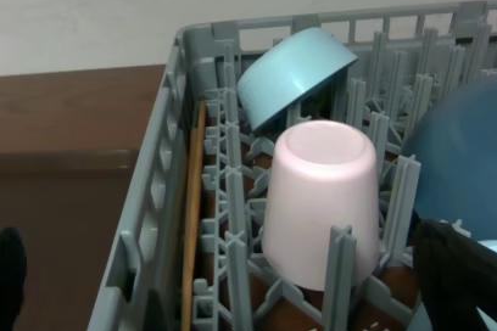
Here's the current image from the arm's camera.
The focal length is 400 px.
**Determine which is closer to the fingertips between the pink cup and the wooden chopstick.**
pink cup

